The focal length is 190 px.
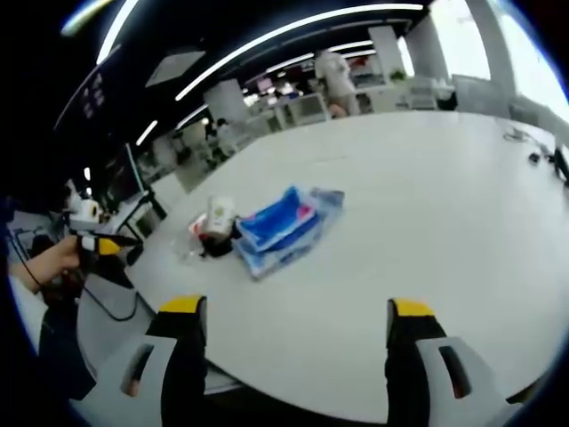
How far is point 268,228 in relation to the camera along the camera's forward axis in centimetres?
33.0

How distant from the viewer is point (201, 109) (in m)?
4.167

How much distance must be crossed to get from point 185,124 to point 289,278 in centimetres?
559.0

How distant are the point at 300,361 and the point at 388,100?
3.308m

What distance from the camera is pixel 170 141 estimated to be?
4.088 m

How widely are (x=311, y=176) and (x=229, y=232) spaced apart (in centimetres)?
25.9

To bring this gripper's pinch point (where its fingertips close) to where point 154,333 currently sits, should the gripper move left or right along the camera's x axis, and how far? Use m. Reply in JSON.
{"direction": "left", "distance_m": 0.078}

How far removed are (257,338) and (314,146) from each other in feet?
2.174

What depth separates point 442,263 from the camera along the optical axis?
0.618 ft

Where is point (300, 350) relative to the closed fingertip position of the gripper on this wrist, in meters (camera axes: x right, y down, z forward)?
(-0.003, 0.098, 0.050)

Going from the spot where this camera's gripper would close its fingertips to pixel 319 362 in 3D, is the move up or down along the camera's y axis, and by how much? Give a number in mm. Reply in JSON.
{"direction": "down", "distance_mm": 104}

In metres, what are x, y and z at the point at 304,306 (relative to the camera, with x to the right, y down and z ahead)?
(0.014, 0.115, 0.224)

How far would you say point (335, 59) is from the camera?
1.787m

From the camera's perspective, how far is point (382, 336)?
0.158 m

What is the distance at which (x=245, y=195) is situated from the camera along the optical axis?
0.548 meters

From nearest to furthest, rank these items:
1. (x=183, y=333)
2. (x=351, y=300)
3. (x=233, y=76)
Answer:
(x=183, y=333)
(x=351, y=300)
(x=233, y=76)

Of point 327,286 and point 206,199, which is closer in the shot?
point 327,286

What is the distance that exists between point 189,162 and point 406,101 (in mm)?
5060

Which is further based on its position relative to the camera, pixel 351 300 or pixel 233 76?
pixel 233 76

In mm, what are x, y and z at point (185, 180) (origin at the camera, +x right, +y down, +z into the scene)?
(-2666, -910, 4050)

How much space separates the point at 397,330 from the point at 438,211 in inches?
11.03

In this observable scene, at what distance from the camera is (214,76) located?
3.691m

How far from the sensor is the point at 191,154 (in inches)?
174.51

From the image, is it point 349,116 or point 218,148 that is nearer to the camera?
point 349,116

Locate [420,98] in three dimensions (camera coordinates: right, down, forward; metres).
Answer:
(2.007, -1.882, 2.036)

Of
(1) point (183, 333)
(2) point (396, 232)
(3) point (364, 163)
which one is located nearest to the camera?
(1) point (183, 333)

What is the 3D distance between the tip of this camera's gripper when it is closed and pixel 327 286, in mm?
119
